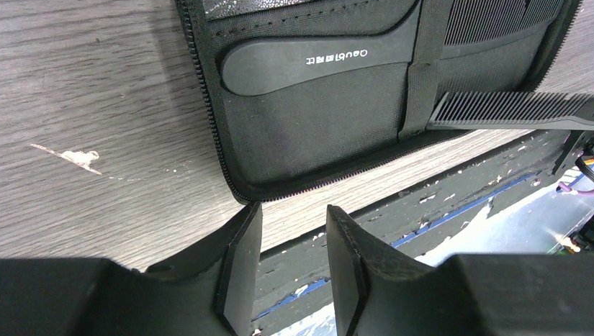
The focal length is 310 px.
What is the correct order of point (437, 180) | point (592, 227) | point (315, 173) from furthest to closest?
point (592, 227), point (437, 180), point (315, 173)

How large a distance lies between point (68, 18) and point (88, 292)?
9.3cm

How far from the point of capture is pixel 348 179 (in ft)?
0.647

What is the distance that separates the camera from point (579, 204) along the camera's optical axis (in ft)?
1.818

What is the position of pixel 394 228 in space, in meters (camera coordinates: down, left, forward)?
(0.052, -0.084, 0.265)

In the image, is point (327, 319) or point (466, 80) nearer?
point (466, 80)

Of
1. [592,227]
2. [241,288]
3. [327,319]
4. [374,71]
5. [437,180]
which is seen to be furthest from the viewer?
[592,227]

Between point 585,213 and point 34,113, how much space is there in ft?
2.817

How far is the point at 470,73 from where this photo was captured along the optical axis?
0.171 m

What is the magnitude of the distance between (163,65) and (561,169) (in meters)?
0.459

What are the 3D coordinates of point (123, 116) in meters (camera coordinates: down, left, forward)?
(-0.019, 0.063, 0.112)

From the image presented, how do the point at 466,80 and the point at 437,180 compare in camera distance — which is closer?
the point at 466,80

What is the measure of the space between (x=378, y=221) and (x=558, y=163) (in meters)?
0.275

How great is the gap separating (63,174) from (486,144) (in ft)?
0.943

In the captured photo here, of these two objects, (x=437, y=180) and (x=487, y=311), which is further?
(x=437, y=180)

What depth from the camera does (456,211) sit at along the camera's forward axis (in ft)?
1.011

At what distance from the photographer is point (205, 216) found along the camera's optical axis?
158mm

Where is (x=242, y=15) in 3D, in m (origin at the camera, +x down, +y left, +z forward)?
(-0.051, 0.018, 0.104)

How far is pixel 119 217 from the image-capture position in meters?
0.135

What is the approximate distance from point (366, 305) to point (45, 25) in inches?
4.44

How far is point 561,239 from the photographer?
26.63 inches

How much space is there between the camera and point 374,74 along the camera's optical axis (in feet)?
0.468

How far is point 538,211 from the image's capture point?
1.479 ft
